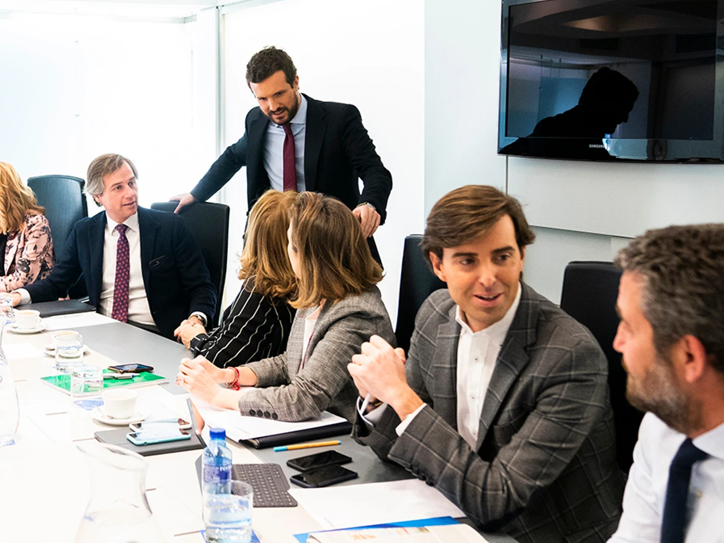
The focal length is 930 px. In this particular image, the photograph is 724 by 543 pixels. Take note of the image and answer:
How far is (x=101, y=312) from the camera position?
12.6 ft

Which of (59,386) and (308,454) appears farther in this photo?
(59,386)

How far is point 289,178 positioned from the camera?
13.5 ft

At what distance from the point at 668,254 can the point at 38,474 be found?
49.2 inches

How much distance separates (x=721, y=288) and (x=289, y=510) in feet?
2.78

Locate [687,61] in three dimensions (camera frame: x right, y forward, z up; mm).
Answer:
(1134, 3344, 733)

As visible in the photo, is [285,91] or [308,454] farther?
[285,91]

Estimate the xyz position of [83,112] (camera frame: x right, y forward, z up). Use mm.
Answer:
(-1978, 6536, 1135)

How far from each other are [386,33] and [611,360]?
336 cm

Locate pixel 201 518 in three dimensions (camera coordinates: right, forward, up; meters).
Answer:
(-0.28, 1.61, -0.43)

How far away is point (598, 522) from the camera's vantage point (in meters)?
1.79

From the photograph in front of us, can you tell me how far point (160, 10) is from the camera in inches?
256

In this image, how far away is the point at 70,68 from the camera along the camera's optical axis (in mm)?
6452

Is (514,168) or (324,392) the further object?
(514,168)

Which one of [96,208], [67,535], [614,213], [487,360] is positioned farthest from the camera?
[96,208]

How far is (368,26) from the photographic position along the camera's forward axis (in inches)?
207

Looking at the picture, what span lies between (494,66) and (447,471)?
9.44 ft

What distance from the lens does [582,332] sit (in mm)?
1801

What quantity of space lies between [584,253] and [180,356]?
183 centimetres

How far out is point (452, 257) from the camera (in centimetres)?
189

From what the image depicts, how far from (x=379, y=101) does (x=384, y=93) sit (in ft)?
0.21

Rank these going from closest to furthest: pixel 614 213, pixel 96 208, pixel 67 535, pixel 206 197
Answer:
1. pixel 67 535
2. pixel 614 213
3. pixel 206 197
4. pixel 96 208

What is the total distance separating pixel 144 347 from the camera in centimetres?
296
